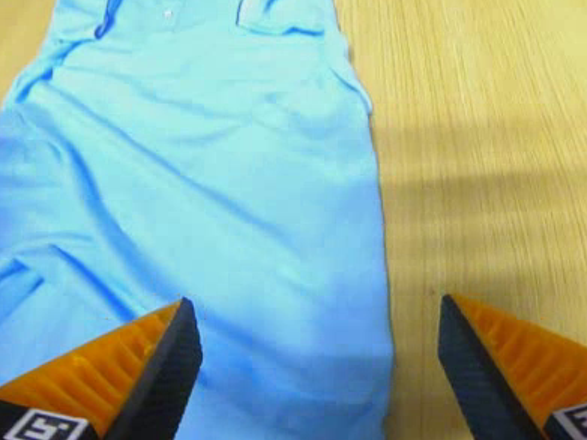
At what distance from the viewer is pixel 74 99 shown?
37.0 cm

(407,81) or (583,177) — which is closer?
(583,177)

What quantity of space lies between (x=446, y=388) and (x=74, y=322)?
216mm

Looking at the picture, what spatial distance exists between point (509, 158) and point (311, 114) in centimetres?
13.2

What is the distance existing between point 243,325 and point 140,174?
139mm

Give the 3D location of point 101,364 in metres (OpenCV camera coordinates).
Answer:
(-0.050, 0.047, 0.118)

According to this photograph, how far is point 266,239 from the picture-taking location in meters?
0.276

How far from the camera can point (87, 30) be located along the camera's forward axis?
409 mm

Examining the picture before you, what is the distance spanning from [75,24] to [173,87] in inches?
7.22

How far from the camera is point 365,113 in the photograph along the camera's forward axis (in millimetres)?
301

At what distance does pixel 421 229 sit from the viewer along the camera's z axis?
26.3cm

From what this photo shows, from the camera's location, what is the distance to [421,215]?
267mm

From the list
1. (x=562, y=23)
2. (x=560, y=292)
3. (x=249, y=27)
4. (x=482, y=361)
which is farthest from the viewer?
(x=249, y=27)

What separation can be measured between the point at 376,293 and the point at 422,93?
0.156 metres

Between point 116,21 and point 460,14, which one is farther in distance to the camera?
point 116,21

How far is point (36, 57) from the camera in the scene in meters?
0.402

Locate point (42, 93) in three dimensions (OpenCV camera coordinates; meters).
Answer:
(-0.228, -0.116, 0.377)

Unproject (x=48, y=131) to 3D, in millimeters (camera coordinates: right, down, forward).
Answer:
(-200, -71, 351)

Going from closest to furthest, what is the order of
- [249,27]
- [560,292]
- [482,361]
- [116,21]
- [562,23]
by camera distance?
1. [482,361]
2. [560,292]
3. [562,23]
4. [249,27]
5. [116,21]

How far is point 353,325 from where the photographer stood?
245 mm

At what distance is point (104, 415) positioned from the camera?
9.6 centimetres

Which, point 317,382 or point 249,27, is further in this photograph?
point 249,27

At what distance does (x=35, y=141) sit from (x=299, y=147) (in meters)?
0.225
